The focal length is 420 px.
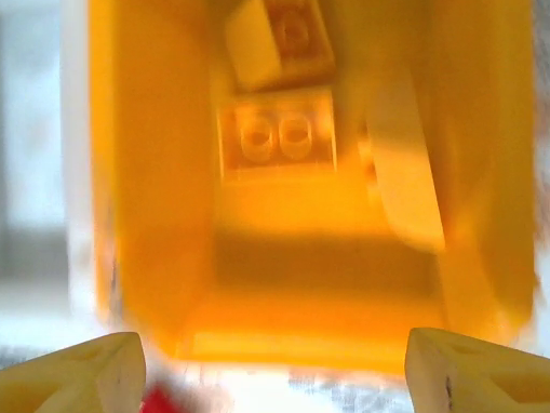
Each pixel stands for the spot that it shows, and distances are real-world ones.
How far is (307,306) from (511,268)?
0.284 ft

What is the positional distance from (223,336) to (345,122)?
102 millimetres

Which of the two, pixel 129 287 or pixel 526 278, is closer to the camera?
pixel 526 278

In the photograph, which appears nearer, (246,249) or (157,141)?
(157,141)

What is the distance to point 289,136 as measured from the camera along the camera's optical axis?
0.17 meters

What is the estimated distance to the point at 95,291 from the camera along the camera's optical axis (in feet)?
0.43

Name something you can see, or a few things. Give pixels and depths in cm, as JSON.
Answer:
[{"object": "orange bin", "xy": [148, 146], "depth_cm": 13.9}]

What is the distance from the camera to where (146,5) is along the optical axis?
135 millimetres

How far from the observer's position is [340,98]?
0.18m

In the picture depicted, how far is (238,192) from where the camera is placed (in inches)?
7.70

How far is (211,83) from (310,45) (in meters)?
0.05

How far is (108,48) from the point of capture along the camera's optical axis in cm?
12.4

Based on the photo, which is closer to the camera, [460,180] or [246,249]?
[460,180]

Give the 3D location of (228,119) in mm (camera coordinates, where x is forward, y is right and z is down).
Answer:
(173, -19, -36)

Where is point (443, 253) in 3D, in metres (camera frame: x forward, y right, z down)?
(0.165, 0.066, 0.018)

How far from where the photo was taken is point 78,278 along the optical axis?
133 mm

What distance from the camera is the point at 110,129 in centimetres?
12.5

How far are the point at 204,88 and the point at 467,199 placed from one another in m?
0.11
